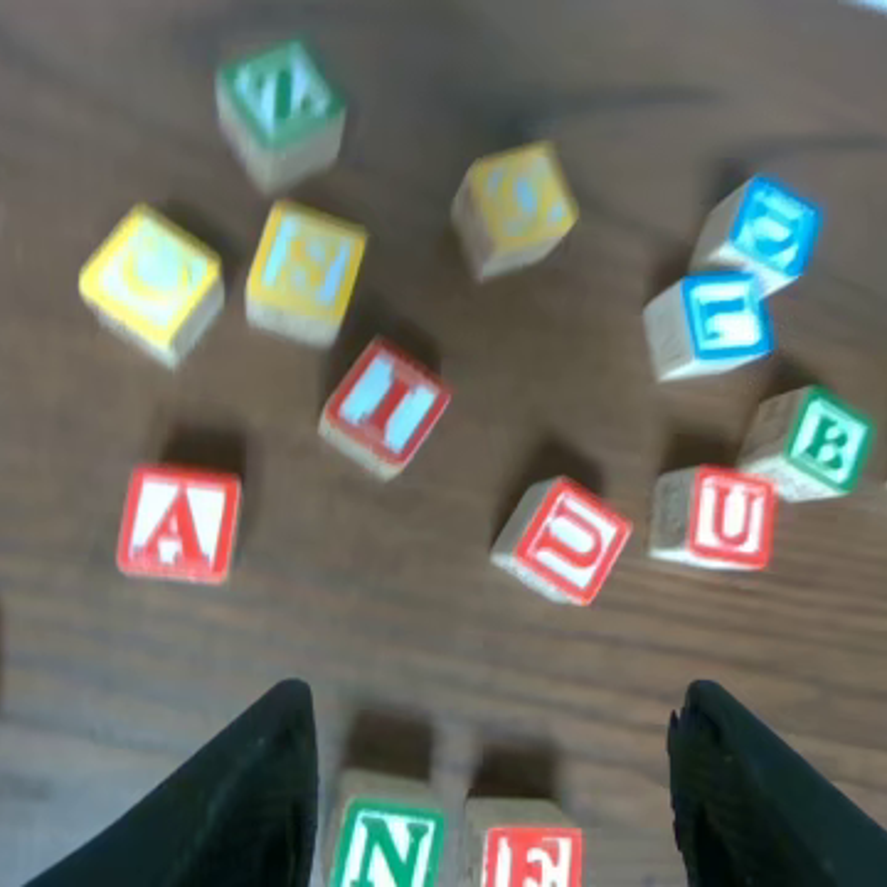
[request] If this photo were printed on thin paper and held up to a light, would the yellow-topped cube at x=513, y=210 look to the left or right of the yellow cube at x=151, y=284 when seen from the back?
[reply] left
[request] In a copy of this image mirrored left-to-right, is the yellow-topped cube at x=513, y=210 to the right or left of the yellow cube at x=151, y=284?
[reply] left
